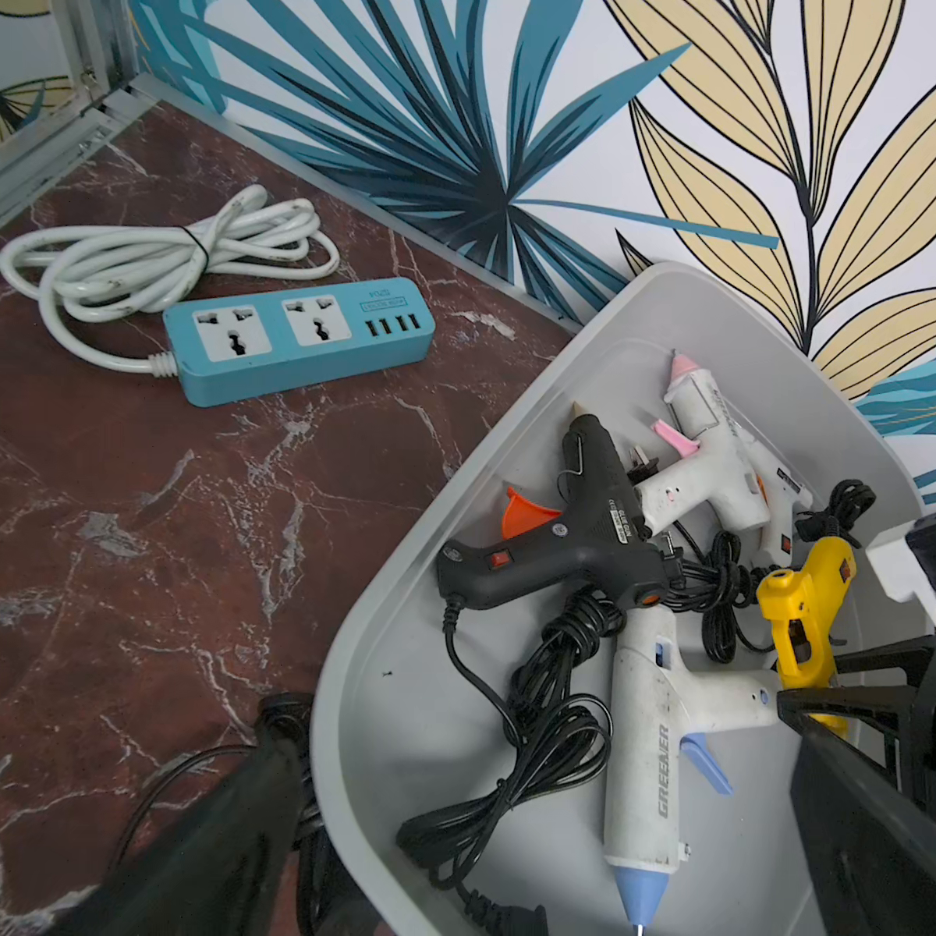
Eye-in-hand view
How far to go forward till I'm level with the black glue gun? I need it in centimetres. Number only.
21.2
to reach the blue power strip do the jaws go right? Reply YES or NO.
NO
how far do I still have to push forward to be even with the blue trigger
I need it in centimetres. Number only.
16.3
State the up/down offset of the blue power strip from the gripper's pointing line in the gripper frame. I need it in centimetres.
up 0.7
